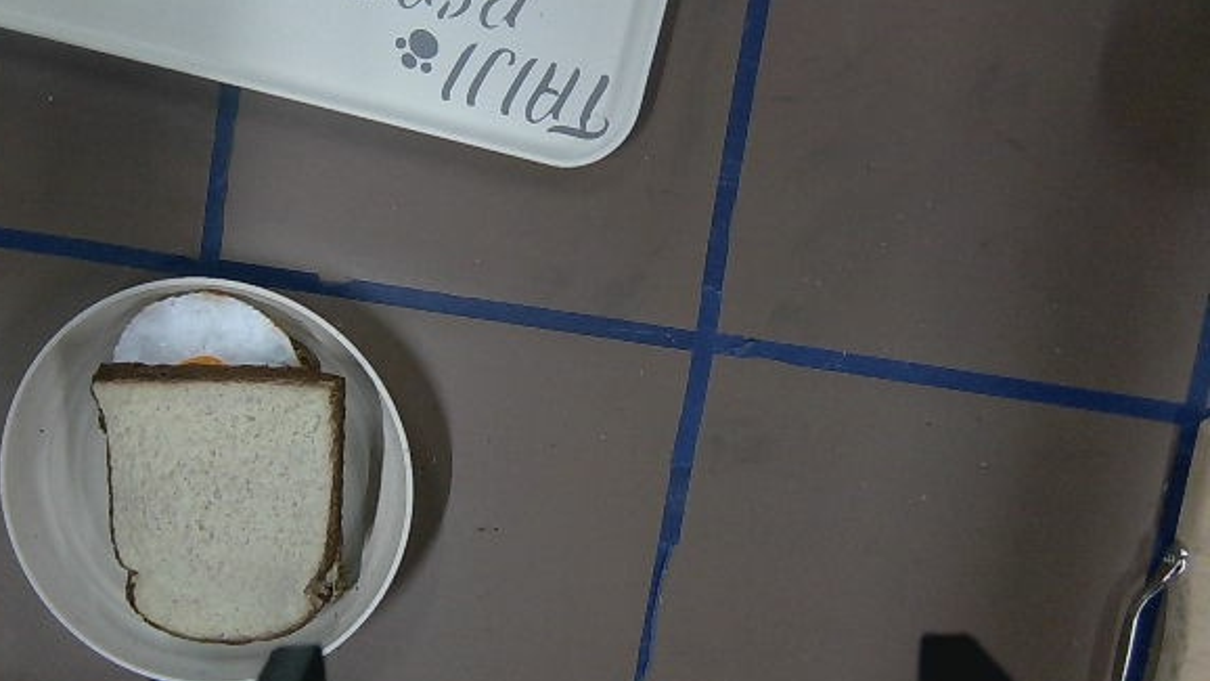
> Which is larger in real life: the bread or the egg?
the bread
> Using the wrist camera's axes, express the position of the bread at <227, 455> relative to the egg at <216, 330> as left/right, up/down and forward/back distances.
0.9 centimeters to the right, then 5.8 centimeters down, then 1.4 centimeters back
